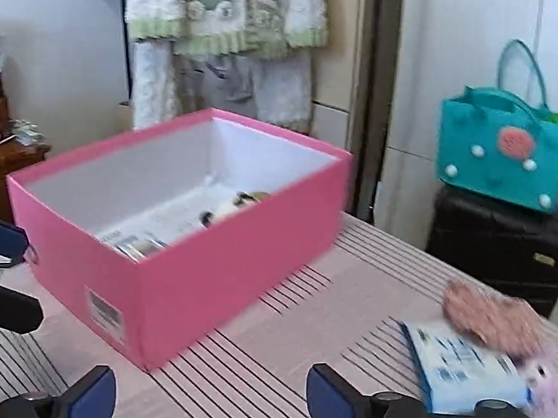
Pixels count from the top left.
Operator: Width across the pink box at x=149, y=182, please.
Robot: 323 millimetres
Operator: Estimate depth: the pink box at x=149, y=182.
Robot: 562 millimetres
